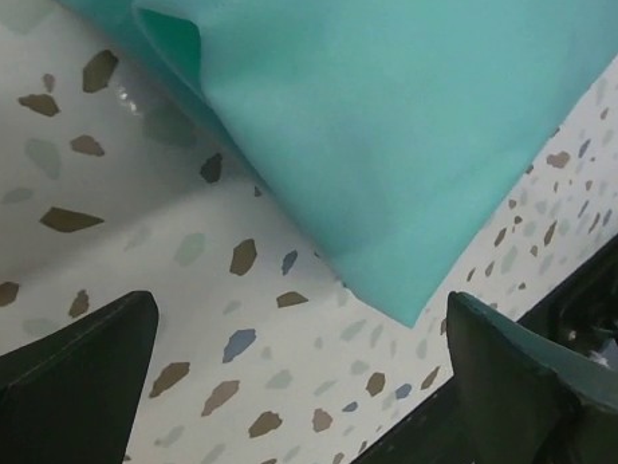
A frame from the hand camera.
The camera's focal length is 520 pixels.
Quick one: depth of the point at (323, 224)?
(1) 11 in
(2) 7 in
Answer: 2
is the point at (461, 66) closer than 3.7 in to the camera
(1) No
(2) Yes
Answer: 1
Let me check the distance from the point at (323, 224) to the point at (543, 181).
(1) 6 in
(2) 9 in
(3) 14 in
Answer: 2
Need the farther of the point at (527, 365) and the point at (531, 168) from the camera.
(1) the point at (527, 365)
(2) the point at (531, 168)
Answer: 2
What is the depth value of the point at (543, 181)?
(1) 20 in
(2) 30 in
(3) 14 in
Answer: 3
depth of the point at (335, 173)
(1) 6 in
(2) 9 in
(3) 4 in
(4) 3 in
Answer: 1
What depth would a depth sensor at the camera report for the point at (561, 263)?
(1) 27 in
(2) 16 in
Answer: 2
